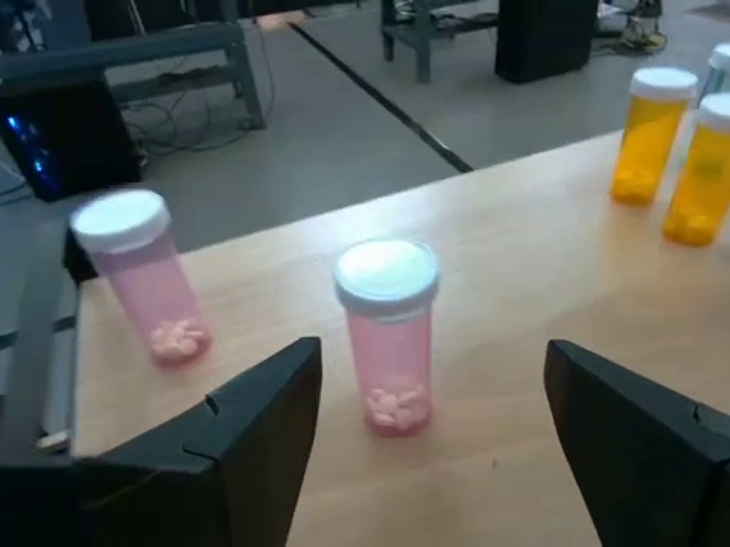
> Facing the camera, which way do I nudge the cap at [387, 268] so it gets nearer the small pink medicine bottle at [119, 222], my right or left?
right
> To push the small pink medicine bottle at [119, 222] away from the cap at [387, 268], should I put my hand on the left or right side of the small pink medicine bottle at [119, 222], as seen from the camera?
right
